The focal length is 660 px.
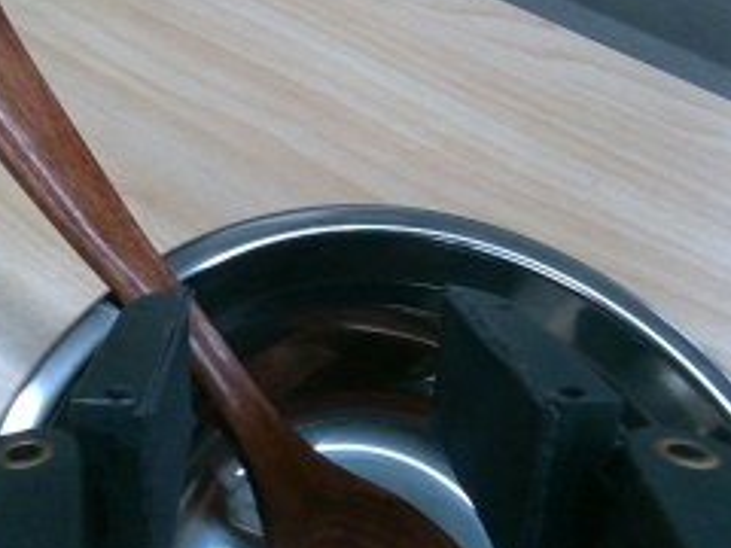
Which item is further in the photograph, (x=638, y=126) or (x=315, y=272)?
(x=638, y=126)

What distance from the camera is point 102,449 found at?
66 mm

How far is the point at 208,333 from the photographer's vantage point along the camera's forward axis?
0.313ft

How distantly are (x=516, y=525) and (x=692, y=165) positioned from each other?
196 millimetres

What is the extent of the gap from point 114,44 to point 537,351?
19.3cm

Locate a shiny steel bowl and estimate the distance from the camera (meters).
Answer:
[680, 391], 0.127 meters

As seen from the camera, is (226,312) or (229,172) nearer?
(226,312)

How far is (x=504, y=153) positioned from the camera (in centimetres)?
22.7

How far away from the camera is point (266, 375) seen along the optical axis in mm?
127

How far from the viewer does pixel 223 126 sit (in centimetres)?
20.8

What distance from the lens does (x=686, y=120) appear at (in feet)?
0.843

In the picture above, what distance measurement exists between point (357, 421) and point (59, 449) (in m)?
0.086

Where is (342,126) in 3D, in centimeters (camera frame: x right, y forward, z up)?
(-0.8, 21.9, 4.8)

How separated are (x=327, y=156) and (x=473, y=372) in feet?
0.429

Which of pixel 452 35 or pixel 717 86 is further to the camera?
pixel 717 86

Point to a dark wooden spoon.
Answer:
(74, 193)

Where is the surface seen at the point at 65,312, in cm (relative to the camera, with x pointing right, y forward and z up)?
(-7.6, 15.8, -1.0)

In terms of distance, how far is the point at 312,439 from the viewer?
0.457 feet

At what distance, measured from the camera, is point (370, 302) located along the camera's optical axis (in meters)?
0.124
